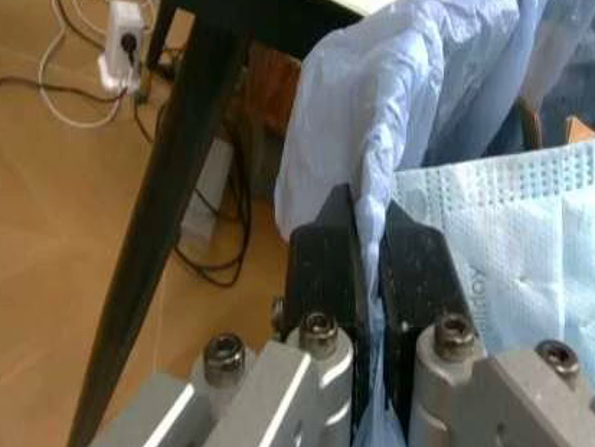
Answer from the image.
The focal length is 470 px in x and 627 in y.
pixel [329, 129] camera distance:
15.5 centimetres
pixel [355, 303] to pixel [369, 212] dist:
2.5 centimetres
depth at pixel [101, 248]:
97.8 centimetres
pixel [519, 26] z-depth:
18.0 centimetres
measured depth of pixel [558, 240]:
15.4 centimetres
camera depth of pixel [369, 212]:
12.0 centimetres
